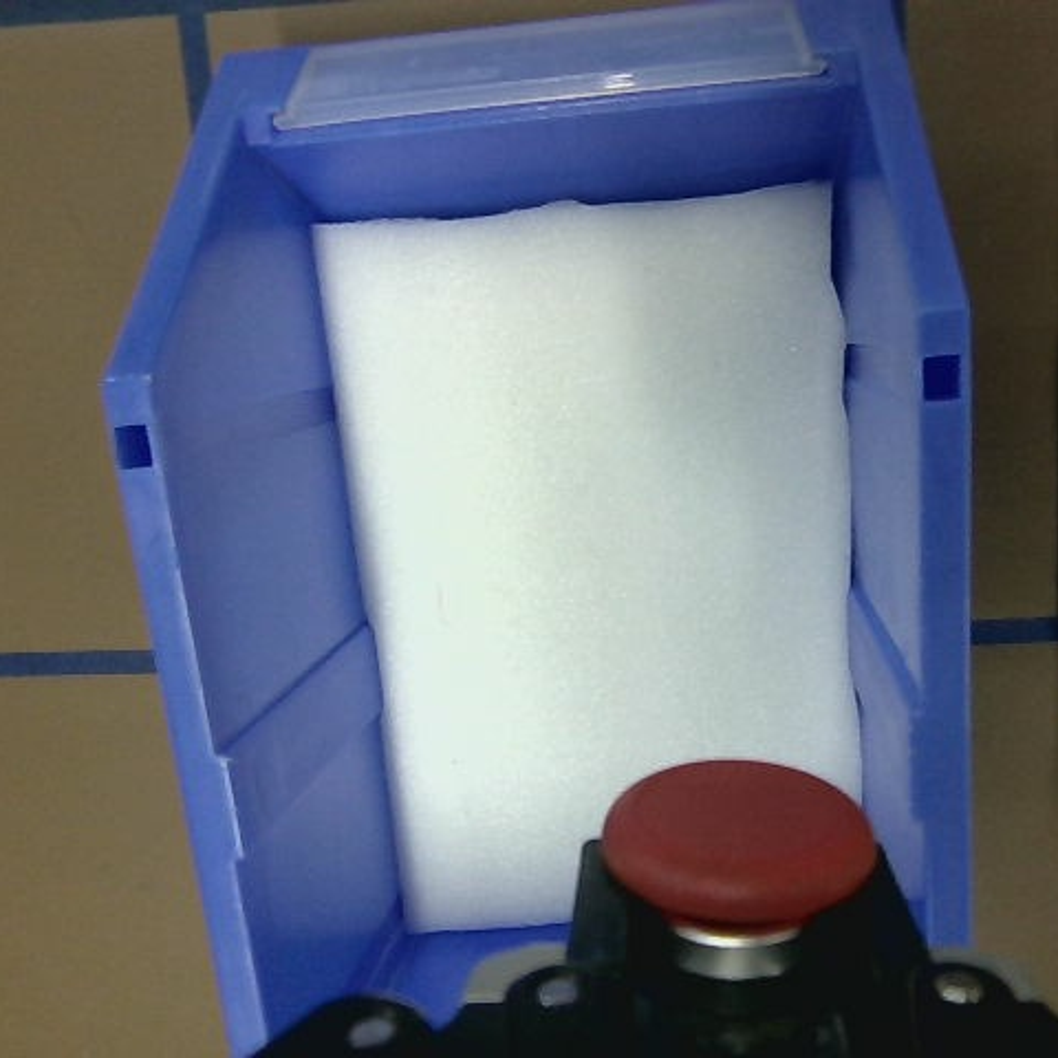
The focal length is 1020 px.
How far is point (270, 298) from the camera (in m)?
0.307
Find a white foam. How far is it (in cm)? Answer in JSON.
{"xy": [589, 395], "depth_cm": 34.2}
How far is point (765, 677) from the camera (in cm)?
36.2
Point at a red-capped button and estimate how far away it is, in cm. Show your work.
Pixel: (746, 847)
Opposite edges: (602, 846), (876, 846)
Apparent size = 876 - 602 = 274 px
Physical size ≈ 3.9 cm
Distance = focal length · physical size / apparent size = 1020 · 3.9 / 274 = 14.5 cm
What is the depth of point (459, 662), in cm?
36.5
